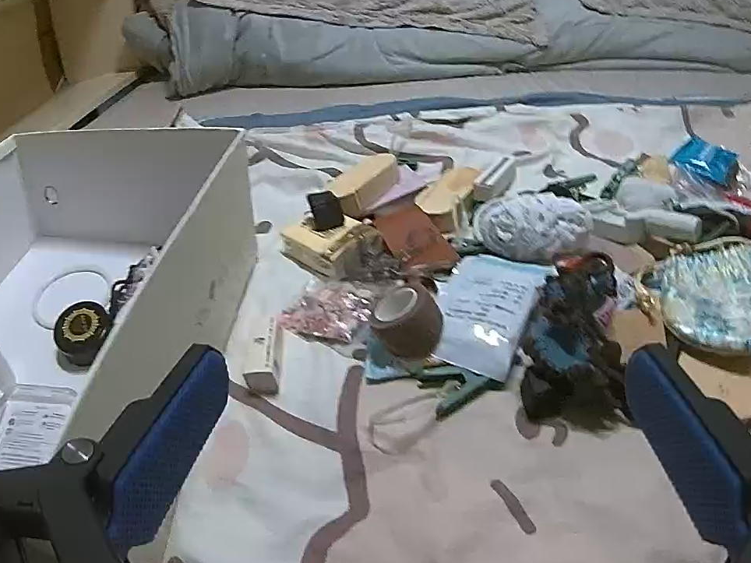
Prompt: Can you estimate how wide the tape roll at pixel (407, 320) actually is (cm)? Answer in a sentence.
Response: Measured across, the tape roll at pixel (407, 320) comes to 3.9 centimetres.

